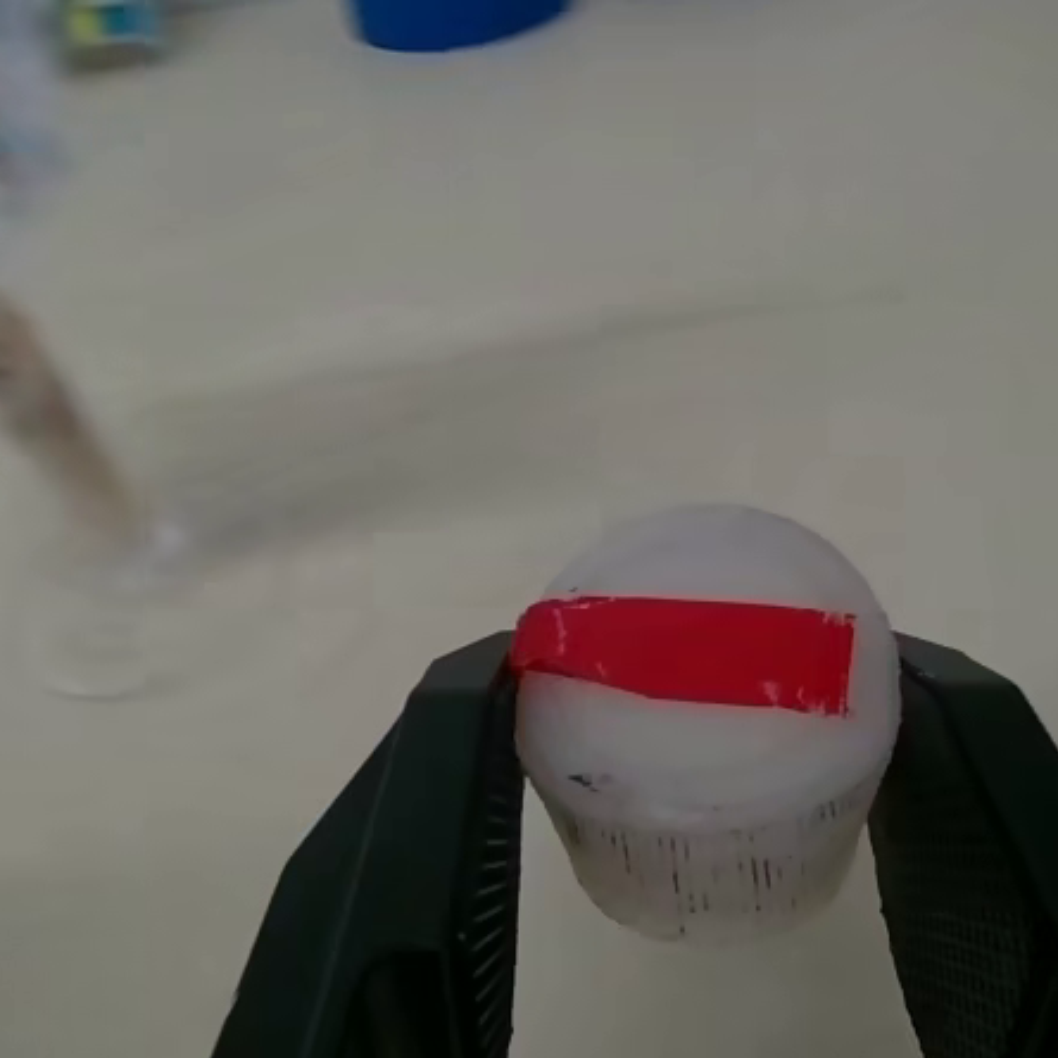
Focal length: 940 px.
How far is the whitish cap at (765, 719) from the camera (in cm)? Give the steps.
Actual size ≈ 3.1 cm
Edge pixels: (516, 733), (900, 712)
Size in pixels = √((900 - 516)² + (733 - 712)²) = 385 px
Depth = focal length × actual size / size in pixels = 940 × 3.1 / 385 = 7.6 cm
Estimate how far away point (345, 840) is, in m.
0.065
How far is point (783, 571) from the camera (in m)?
0.079
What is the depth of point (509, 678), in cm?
8.2
